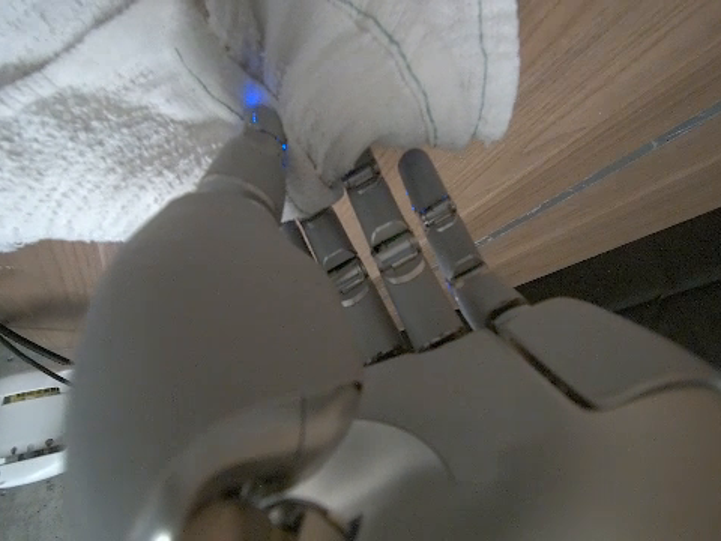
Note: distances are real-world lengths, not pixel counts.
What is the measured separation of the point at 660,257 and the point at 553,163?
12.67 inches

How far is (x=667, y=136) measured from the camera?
0.865ft

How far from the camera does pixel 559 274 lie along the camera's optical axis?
0.570 metres

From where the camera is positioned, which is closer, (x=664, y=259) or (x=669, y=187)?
(x=669, y=187)

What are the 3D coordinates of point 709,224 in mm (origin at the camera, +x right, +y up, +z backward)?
(424, 51, -430)

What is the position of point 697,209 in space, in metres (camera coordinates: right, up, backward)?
(0.387, 0.064, -0.407)

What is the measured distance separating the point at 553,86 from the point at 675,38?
0.185 ft

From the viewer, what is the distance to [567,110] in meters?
0.218

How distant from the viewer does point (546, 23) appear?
0.161 meters

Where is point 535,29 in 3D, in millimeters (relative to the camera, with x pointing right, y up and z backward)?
(81, 103, -163)

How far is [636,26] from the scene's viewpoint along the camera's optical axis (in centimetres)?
17.3

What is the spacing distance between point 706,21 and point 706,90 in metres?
0.068

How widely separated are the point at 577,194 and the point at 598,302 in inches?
10.77

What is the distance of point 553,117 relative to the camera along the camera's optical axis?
0.222 m

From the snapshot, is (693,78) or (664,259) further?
(664,259)

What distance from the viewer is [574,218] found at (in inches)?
14.76

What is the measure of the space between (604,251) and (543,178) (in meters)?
0.305

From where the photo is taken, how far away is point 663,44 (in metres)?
0.186

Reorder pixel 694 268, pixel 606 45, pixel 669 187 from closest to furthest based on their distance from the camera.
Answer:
pixel 606 45
pixel 669 187
pixel 694 268

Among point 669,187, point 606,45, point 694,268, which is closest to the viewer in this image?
point 606,45

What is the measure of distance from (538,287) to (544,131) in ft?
1.395

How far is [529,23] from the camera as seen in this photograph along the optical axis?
0.521 feet
